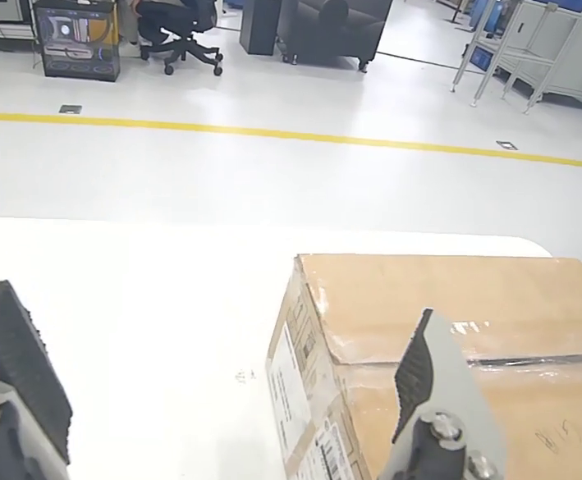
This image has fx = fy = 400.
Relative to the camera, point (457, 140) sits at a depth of 258.5 cm.
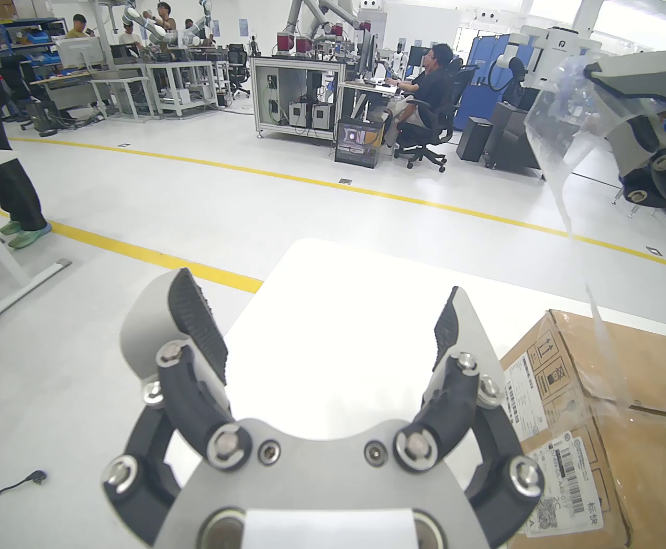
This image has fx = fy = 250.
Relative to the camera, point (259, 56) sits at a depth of 277.8 cm.
